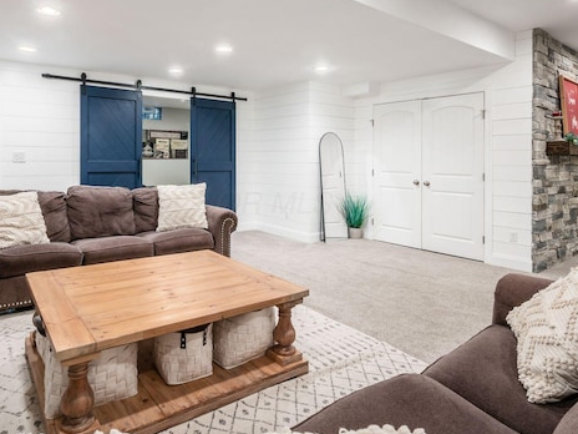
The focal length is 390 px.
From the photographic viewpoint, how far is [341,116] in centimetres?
614

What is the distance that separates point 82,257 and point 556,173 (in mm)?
5128

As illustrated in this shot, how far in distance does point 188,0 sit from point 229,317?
2.34m

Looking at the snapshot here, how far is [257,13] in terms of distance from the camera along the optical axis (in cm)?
308

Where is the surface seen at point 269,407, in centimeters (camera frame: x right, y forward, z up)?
(-10, 191, -90)

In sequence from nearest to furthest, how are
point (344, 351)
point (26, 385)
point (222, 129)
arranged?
point (26, 385) → point (344, 351) → point (222, 129)

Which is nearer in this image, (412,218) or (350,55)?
(350,55)

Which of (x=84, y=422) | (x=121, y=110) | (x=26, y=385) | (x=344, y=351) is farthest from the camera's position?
(x=121, y=110)

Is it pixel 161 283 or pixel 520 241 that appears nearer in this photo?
pixel 161 283

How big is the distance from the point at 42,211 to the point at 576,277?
383cm

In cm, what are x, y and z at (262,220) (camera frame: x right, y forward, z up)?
(-48, 673, -4)

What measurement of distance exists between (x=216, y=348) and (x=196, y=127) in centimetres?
446

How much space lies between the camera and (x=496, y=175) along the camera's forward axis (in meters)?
4.73

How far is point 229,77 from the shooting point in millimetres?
5543

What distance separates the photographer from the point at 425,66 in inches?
191

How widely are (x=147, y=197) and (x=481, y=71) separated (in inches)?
161

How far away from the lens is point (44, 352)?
1848 mm

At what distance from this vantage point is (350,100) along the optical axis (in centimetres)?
624

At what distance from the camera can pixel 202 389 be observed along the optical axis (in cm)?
189

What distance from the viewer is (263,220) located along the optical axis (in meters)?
6.70

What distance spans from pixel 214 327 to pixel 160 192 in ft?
7.62

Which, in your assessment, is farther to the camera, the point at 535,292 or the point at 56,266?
the point at 56,266

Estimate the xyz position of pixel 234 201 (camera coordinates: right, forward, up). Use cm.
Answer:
(-92, 649, 27)
